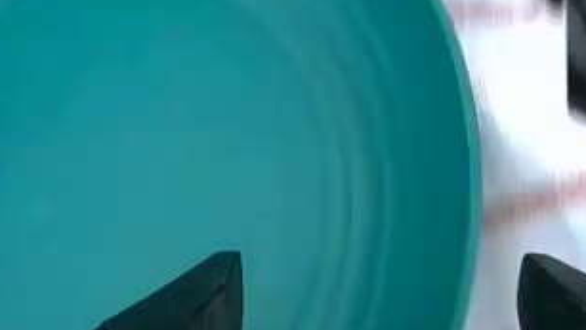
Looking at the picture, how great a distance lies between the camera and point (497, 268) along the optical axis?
0.156m

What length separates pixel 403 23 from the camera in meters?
0.169

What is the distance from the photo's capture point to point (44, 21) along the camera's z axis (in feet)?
0.729

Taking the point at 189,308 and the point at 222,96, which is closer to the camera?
the point at 189,308

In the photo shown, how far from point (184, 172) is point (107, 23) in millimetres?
65

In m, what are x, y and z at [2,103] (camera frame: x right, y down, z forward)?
(-0.100, -0.021, 0.215)

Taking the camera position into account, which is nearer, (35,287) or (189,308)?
(189,308)

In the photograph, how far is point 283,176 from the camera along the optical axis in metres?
0.181

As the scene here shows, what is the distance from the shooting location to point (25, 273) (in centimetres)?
19.1

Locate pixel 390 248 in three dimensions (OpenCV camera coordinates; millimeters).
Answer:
(26, 22, 162)

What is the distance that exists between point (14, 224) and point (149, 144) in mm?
51

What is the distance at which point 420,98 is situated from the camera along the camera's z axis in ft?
0.535

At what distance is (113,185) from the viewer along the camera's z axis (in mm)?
194

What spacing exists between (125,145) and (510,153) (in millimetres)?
117

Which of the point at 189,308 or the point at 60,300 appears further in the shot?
the point at 60,300

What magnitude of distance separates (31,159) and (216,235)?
0.072 metres

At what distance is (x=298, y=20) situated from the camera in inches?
7.63

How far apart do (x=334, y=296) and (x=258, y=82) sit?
2.82 inches

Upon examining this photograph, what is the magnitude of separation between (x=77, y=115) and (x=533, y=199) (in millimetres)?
145

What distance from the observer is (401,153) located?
16.6 centimetres

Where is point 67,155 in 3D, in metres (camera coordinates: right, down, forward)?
(-0.073, -0.003, 0.202)
